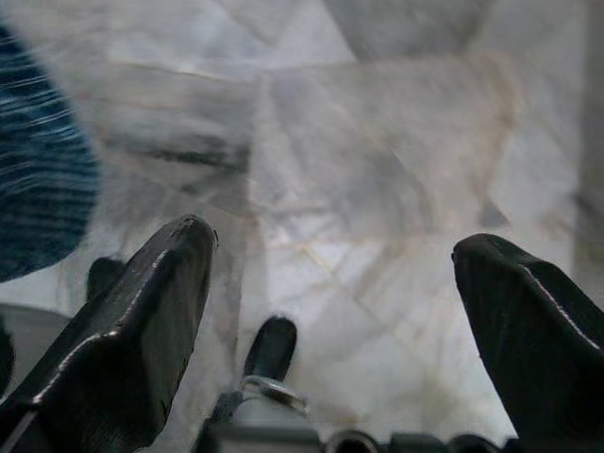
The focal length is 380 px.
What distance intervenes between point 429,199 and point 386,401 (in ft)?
1.136

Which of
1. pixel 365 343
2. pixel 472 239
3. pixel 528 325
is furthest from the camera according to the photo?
pixel 365 343

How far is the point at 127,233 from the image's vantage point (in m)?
0.641

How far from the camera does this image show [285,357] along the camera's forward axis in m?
0.610

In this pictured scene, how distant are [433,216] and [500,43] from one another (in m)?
0.406

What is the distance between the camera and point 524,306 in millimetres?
72

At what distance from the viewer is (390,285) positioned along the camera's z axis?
648mm

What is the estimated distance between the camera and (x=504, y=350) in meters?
0.079

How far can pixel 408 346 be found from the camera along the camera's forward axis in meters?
0.640

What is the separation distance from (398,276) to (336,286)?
0.351ft

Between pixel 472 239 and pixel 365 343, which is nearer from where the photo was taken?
pixel 472 239

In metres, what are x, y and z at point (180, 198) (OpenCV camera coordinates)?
(-0.208, -0.042, 0.649)

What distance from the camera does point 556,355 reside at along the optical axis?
6.4cm

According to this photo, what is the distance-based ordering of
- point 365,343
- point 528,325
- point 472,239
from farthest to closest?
point 365,343 > point 472,239 > point 528,325

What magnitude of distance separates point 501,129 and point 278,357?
0.560 metres

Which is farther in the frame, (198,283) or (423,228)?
(423,228)

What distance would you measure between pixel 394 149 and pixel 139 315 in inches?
25.60

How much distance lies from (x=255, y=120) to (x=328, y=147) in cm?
13.7

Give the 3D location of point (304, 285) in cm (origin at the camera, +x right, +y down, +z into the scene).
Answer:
(0.2, 10.5, 64.5)

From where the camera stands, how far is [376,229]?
0.655 metres

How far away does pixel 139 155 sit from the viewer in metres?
0.652

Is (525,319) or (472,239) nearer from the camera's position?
(525,319)

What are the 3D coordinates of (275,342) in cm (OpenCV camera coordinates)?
(-4.5, 18.9, 60.9)
